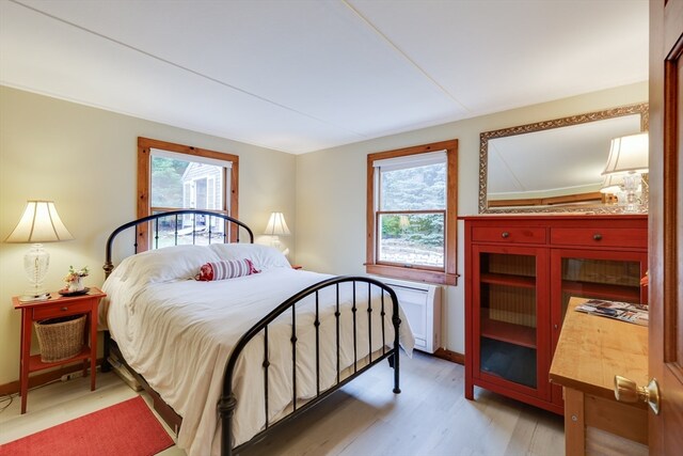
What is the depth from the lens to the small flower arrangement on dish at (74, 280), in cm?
238.9
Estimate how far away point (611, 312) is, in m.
1.375
